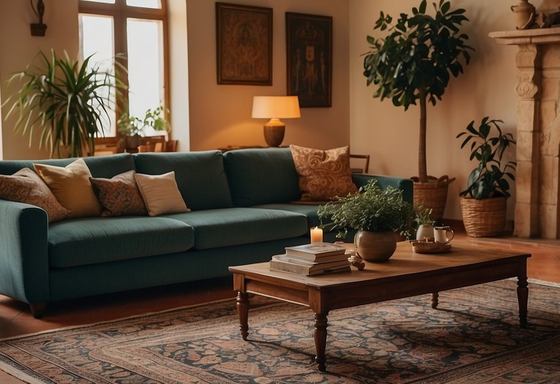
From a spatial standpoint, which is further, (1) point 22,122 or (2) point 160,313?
(1) point 22,122

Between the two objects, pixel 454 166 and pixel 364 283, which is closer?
pixel 364 283

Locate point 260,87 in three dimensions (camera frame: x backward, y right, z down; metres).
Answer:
(-7.93, -0.19, -1.02)

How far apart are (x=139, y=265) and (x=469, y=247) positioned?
1864 mm

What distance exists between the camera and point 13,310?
14.9 feet

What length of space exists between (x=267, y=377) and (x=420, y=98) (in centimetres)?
450

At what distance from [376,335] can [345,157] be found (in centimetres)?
234

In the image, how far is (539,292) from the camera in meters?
4.89

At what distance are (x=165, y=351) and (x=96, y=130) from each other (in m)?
2.79

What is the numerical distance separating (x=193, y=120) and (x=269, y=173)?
66.9 inches

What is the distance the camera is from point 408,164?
8.12m

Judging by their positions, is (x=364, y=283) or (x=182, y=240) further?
(x=182, y=240)

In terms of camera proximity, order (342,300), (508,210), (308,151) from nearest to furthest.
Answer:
(342,300) → (308,151) → (508,210)

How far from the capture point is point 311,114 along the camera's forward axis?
833 cm

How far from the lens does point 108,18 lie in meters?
7.16

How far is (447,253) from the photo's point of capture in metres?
4.16

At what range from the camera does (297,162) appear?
6070mm

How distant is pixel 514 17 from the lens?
22.7 feet

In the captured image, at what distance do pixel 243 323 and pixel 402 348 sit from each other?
0.76 meters

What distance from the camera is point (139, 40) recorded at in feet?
24.3

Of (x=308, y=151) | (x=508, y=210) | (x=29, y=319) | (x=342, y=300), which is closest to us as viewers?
(x=342, y=300)

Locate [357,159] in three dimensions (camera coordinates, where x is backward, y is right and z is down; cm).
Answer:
(-865, 82, -35)

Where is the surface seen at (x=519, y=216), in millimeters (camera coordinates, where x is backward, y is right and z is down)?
(-6899, 2030, 203)
